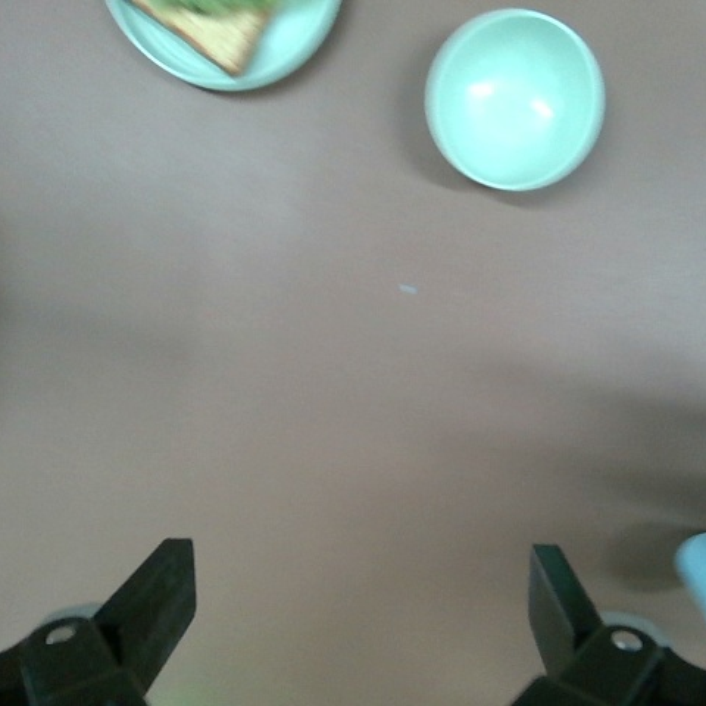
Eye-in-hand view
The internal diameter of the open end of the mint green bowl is 127 mm.
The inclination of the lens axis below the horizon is 79 degrees.
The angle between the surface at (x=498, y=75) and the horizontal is 19 degrees.
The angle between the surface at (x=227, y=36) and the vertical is 88 degrees.
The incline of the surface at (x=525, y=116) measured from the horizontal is 8 degrees.
